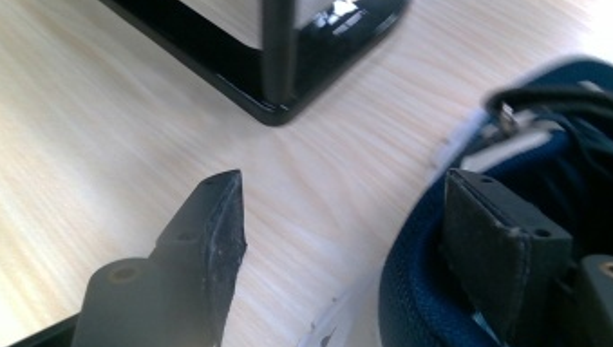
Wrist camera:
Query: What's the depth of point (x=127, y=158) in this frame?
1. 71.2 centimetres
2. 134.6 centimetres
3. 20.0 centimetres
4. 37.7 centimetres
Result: 3.
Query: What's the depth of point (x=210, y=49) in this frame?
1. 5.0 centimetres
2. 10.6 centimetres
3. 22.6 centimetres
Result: 3.
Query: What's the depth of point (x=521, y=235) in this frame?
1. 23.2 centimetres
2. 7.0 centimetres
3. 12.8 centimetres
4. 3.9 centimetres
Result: 2.
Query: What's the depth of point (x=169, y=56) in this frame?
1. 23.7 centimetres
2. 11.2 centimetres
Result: 1.
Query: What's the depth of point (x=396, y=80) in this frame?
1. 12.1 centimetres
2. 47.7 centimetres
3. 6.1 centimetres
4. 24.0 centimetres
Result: 4.
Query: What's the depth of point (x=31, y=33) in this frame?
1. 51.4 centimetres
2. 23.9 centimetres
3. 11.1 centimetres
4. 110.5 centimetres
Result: 2.
